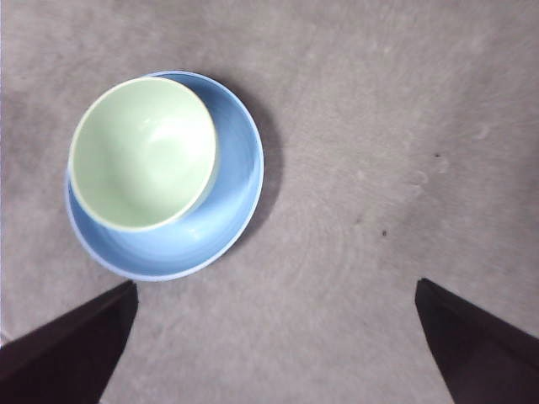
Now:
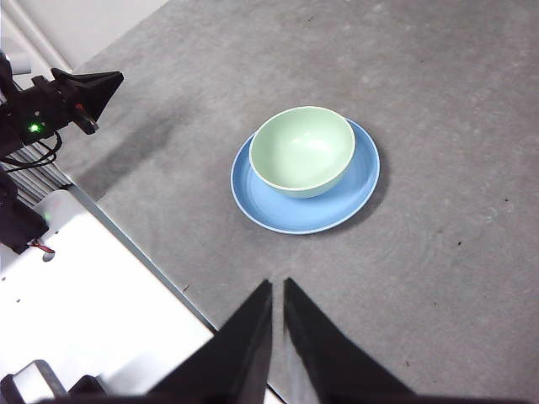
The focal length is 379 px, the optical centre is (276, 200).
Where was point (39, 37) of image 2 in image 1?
out of view
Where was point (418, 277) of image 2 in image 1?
[340, 292]
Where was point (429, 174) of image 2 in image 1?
[333, 136]
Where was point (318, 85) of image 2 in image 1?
[158, 15]
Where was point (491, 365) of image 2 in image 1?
[441, 390]
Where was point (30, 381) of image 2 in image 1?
out of view
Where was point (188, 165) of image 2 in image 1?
[16, 191]
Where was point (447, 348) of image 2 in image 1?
[387, 379]
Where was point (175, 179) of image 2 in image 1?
[6, 217]
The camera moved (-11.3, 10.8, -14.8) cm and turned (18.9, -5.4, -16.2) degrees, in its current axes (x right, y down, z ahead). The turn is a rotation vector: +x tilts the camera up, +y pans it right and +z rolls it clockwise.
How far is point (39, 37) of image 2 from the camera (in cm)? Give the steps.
In image 1: out of view, so can't triangulate
Estimated depth ~ 125.6 cm
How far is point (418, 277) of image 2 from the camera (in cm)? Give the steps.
In image 1: (340, 292)
Lens distortion: small
Without the rotation = (340, 292) rotated by (-18.9, 5.4, 16.2) degrees = (337, 467)
Shift in y = 467 - 277 = 190 px
Pixels from centre = 467 - 200 = 267 px
Depth = (focal length * move down - pixels from centre * move ahead) / shift = (379 * 10.8 - 267 * (-14.8)) / 190 = (4093.2 - (-3951.6)) / 190 = 8044.8 / 190 = 42.3 cm
